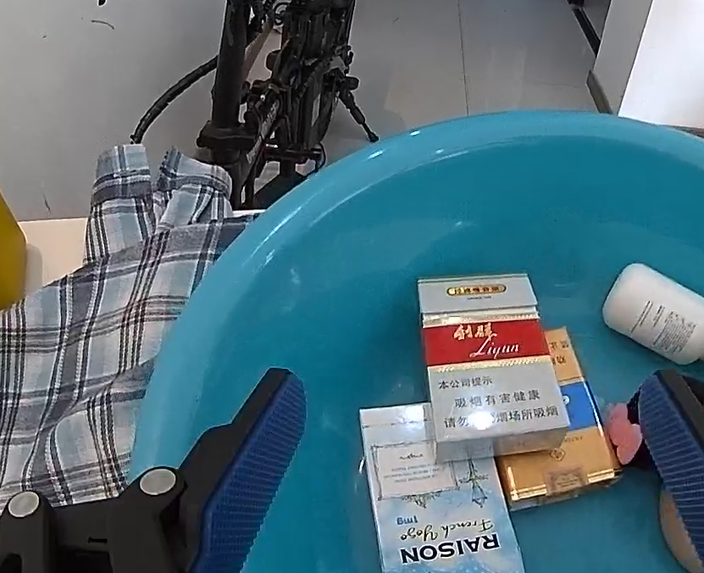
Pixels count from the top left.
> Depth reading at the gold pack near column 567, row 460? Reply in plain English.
In camera coordinates, the gold pack near column 567, row 460 has a depth of 0.209 m.
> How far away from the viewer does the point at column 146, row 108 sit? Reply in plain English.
From the lens, the point at column 146, row 108 is about 1.131 m away.
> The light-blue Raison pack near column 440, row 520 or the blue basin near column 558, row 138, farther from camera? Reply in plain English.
When the light-blue Raison pack near column 440, row 520 and the blue basin near column 558, row 138 are compared by camera distance, the farther is the blue basin.
